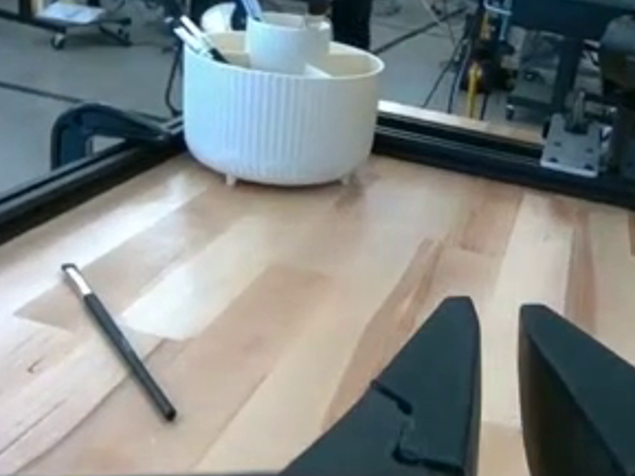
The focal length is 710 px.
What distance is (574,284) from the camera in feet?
1.45

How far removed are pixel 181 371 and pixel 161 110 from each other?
3.18 metres

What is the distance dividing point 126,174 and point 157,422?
0.864 feet

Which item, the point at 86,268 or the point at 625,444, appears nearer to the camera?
the point at 625,444

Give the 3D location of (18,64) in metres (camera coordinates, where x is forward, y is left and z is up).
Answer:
(3.770, 1.449, 0.864)

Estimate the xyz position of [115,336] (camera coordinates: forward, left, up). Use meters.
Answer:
(0.358, 0.093, -0.046)

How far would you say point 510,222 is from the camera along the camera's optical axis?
0.52 meters

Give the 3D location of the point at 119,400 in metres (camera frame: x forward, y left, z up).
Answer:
(0.322, 0.081, -0.068)

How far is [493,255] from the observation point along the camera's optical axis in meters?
0.47

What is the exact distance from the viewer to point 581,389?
73mm

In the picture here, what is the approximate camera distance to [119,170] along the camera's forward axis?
1.732ft

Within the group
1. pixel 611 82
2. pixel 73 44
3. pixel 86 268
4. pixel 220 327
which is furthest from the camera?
pixel 73 44

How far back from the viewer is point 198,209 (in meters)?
0.50

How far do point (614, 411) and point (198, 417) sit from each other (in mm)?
264

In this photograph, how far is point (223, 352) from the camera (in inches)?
14.04

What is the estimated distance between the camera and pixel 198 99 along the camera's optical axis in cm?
52.4

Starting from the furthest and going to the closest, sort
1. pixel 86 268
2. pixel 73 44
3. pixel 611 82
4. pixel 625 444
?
pixel 73 44 > pixel 611 82 > pixel 86 268 > pixel 625 444

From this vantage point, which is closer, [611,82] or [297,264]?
[297,264]

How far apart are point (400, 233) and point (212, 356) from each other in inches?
7.30

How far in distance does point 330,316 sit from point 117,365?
0.11m

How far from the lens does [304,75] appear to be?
0.49 metres

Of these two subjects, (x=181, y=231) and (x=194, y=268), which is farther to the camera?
(x=181, y=231)
